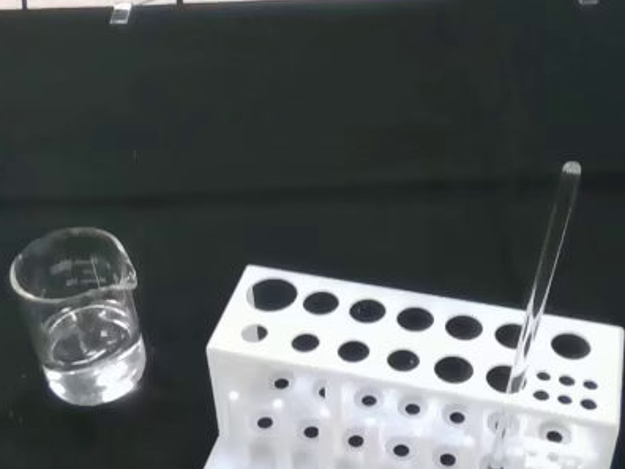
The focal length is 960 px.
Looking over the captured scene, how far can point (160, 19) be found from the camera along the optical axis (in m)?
1.022

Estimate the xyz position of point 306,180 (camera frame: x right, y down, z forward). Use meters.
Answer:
(-0.005, -0.045, 0.802)

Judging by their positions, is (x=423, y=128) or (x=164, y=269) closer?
(x=164, y=269)

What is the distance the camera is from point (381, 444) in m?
0.590

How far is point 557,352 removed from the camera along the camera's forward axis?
0.560 metres

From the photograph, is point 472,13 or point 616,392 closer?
point 616,392

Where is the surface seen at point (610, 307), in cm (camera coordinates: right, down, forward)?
(21.0, 5.1, 67.8)

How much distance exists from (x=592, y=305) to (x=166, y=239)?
0.324 m

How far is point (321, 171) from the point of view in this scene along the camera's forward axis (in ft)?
2.666

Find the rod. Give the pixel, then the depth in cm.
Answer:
(548,266), 44.0 cm

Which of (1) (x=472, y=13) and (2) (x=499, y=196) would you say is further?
(1) (x=472, y=13)

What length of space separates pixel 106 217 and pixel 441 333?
0.338 m

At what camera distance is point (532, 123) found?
0.851 metres

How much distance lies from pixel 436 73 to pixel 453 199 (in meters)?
0.193

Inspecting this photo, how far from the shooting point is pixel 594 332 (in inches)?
21.25

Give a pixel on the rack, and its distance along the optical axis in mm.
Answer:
(407, 414), 550 mm

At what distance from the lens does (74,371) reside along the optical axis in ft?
2.014

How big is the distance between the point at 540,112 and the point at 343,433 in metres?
0.411

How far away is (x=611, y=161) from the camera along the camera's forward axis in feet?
2.642
